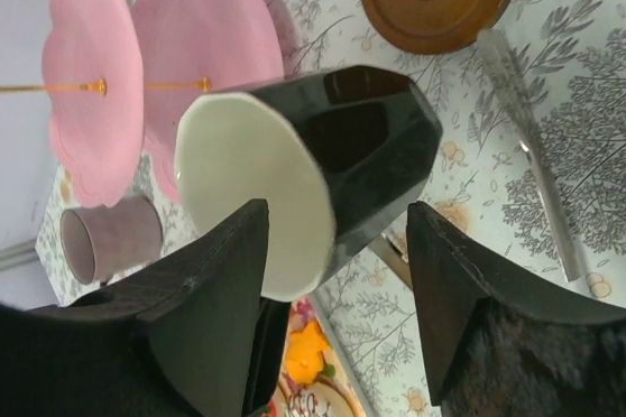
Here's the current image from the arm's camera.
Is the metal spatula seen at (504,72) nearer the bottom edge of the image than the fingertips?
No.
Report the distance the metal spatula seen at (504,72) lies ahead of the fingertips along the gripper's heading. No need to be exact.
14 centimetres ahead.
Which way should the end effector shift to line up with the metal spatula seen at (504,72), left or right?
It's right for the metal spatula seen at (504,72).
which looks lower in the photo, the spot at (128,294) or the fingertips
The spot at (128,294) is lower in the photo.
